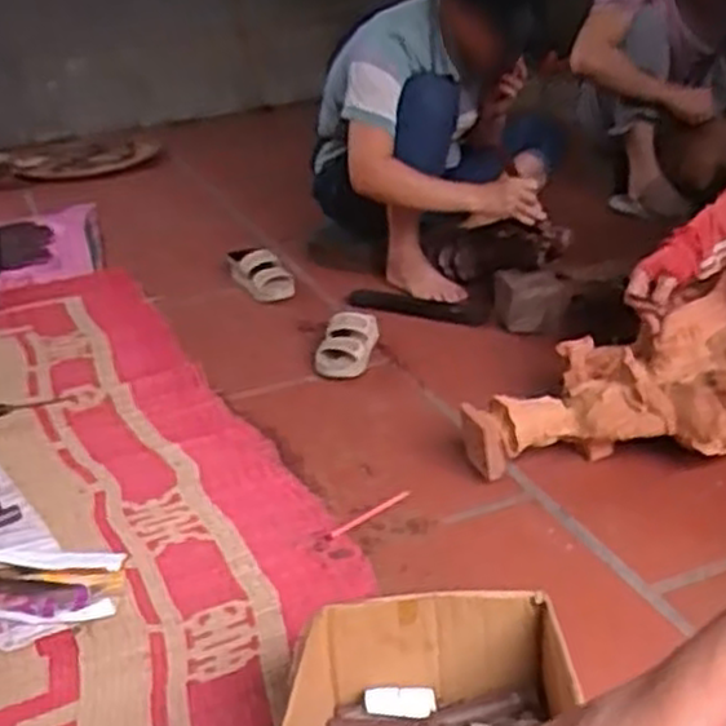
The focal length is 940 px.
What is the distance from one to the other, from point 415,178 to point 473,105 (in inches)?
8.02

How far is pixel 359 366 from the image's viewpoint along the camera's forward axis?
163.1 cm

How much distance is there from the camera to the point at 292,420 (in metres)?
1.528

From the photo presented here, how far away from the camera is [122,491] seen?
132.9 cm

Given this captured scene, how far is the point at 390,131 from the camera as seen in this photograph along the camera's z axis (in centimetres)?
169.1

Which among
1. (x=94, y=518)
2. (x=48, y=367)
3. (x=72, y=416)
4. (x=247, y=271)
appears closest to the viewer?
(x=94, y=518)

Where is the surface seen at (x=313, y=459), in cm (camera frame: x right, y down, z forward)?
(-7.5, 14.5, 140.0)

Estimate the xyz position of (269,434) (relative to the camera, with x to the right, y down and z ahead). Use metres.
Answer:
(-0.146, 0.113, 1.457)

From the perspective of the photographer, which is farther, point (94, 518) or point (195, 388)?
point (195, 388)

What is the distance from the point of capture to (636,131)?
2.103 m

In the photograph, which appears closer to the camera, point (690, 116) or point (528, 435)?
point (528, 435)

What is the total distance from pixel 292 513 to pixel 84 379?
0.610 metres

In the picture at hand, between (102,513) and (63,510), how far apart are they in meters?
0.059

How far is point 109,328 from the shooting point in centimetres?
186.7

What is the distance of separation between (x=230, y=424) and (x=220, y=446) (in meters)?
0.060

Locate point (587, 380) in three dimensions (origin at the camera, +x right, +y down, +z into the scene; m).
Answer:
(0.329, 0.027, 1.382)

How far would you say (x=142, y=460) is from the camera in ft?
4.572

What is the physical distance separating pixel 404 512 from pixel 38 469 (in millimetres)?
563

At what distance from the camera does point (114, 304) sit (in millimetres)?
1930

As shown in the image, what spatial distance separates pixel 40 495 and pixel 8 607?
0.257 meters

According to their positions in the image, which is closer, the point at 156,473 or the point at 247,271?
the point at 156,473

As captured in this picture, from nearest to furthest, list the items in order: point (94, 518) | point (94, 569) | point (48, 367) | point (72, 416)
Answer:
point (94, 569), point (94, 518), point (72, 416), point (48, 367)

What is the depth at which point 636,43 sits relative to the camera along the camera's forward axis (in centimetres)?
201.7
